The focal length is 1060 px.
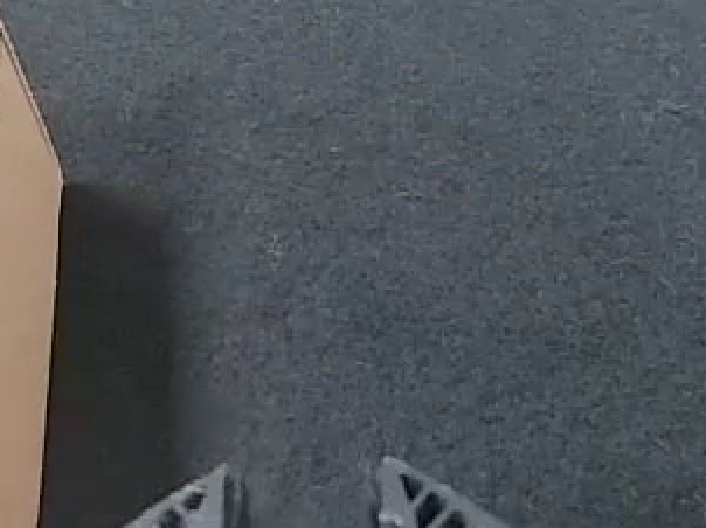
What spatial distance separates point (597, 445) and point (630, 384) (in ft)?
0.055

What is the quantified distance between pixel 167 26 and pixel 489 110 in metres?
0.102

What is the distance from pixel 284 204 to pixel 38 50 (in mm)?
101

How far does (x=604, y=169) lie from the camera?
0.266 meters

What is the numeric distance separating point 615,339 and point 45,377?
128mm

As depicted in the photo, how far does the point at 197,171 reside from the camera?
280mm

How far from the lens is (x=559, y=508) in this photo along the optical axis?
209mm

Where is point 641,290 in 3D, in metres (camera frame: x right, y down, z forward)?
(0.065, 0.006, 0.242)

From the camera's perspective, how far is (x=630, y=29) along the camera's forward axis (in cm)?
29.8

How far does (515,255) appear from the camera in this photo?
0.826 ft

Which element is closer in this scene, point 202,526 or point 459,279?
point 202,526

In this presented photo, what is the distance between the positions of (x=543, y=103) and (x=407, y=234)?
0.056 m

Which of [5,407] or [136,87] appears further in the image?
[136,87]

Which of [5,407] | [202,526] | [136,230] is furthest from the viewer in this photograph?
[136,230]

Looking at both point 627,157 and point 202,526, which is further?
point 627,157

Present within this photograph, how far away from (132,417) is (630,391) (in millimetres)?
109

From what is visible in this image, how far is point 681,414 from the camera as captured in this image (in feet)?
0.724

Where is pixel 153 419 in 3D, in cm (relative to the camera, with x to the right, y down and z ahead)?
(-4.4, 3.4, 23.2)

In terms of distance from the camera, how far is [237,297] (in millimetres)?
252

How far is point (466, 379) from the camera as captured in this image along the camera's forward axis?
23.1cm

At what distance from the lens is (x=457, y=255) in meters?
0.253

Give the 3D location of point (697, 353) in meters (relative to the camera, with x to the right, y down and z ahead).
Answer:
(0.074, 0.020, 0.229)

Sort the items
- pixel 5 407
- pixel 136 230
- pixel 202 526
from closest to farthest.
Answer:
pixel 202 526 → pixel 5 407 → pixel 136 230
